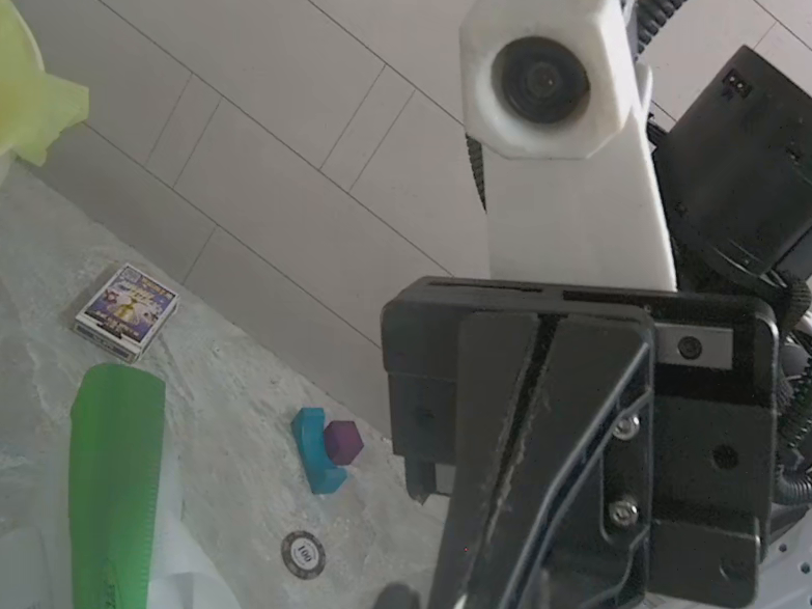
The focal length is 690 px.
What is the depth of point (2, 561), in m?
0.240
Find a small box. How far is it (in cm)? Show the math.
Position in the image: (129, 309)
Edges: (100, 345), (151, 277)
Apparent size = √((151 − 100)² + (345 − 277)²) = 85 px
Physical size ≈ 8.0 cm
Distance from the camera = focal length × physical size / apparent size = 690 × 8.0 / 85 = 64.9 cm
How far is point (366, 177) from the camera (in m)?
0.722
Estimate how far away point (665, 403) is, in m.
0.182
